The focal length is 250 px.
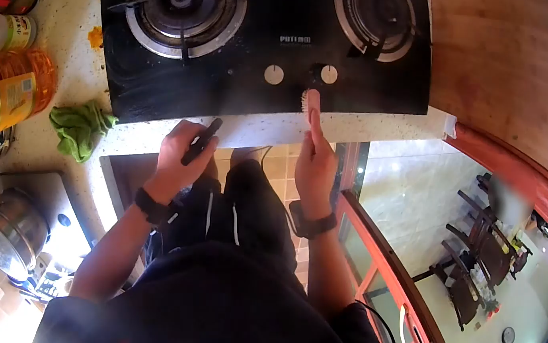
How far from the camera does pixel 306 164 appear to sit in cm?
41.5

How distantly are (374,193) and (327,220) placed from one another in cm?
136.7

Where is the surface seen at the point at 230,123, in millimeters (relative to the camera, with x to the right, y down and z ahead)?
(-83, -93, 466)

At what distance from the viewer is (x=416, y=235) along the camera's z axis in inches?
79.57

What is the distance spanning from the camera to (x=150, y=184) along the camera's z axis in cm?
36.1

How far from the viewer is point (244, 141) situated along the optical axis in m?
0.487

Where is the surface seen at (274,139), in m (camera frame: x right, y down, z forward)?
(0.001, -0.064, 0.499)

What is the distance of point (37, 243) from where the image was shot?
0.379 m

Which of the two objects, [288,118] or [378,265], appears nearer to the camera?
[288,118]

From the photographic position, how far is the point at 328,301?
0.363 m

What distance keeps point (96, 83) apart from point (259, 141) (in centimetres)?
35.6

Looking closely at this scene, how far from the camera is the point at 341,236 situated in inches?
60.17

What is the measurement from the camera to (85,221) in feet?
1.634

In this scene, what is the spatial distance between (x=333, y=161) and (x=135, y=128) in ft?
1.257

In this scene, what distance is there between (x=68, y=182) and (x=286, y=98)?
55.5cm

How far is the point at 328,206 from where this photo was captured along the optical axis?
1.375 ft

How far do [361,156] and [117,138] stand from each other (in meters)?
1.364

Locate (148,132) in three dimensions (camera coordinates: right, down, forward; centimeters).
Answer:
(-24.7, -7.7, 43.7)

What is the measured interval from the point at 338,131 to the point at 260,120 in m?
0.177
